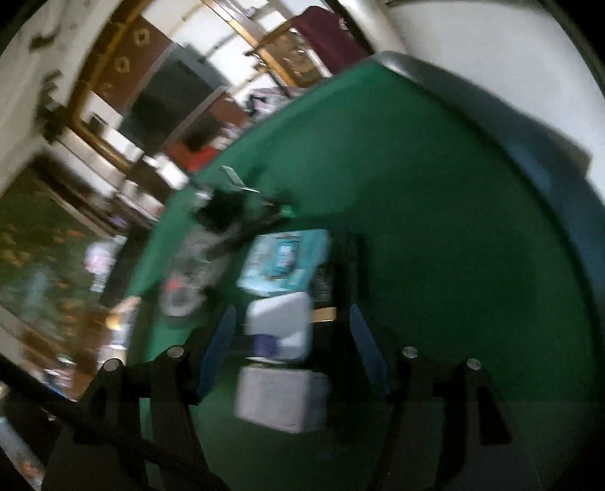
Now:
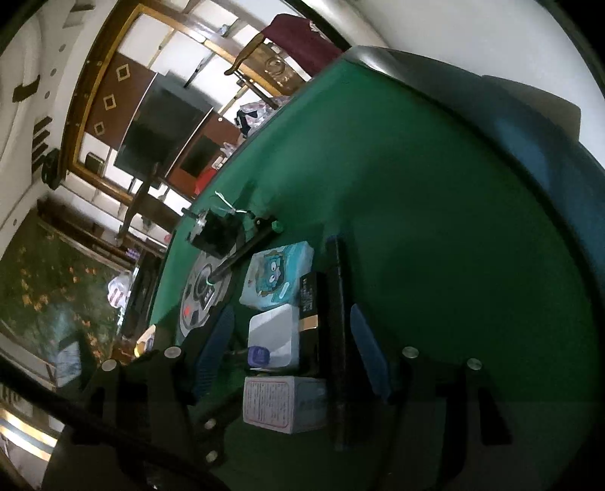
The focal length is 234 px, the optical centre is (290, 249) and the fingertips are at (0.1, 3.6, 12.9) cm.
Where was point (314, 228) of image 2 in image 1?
[327, 218]
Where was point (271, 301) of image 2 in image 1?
[280, 287]
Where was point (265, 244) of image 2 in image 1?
[272, 227]
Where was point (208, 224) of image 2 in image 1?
[214, 198]
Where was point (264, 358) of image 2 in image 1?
[269, 348]
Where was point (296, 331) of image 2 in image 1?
[308, 322]
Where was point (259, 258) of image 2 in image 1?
[266, 240]
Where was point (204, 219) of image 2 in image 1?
[212, 193]
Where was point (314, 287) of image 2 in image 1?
[332, 278]
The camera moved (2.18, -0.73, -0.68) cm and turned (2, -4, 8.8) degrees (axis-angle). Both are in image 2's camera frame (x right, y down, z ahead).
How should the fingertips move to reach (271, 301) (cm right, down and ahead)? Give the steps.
Same point in image 1: (280, 287)
Lens distortion: small
Without the rotation = (280, 287) rotated by (-2, 4, -8.8) degrees = (303, 295)
Parallax in x = 303 - 271 = 32 px
Pixels from centre = 303 - 290 = 13 px
Depth = (focal length × move right - pixels from centre × move ahead) / parallax = (234 × 2.18 - 13 × (-0.68)) / 32 = (510.12 - (-8.84)) / 32 = 518.96 / 32 = 16.2 cm
Right of the camera = (x - centre x) × depth / focal length = (271 - 290) × 16.2 / 234 = -1.3 cm
Down from the camera = (y - centre y) × depth / focal length = (301 - 249) × 16.2 / 234 = 3.6 cm
Offset = (right, down, depth) - fingertips = (-1.3, 3.6, 16.2) - (0.1, 3.6, 12.9) = (-1.4, 0.0, 3.3) cm
Between the fingers? no
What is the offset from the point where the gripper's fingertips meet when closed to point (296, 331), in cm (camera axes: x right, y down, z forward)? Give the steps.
Same point in image 1: (308, 322)
Lens distortion: small
Without the rotation = (308, 322) rotated by (-2, 4, -8.8) degrees = (337, 327)
Parallax in x = 337 - 296 = 41 px
Pixels from centre = 337 - 290 = 47 px
Depth = (focal length × move right - pixels from centre × move ahead) / parallax = (234 × 2.18 - 47 × (-0.68)) / 41 = (510.12 - (-31.96)) / 41 = 542.08 / 41 = 13.2 cm
Right of the camera ≈ 0.4 cm
Down from the camera ≈ 4.9 cm
Offset = (right, down, depth) - fingertips = (0.4, 4.9, 13.2) - (0.1, 3.6, 12.9) = (0.3, 1.3, 0.3) cm
Between the fingers? maybe
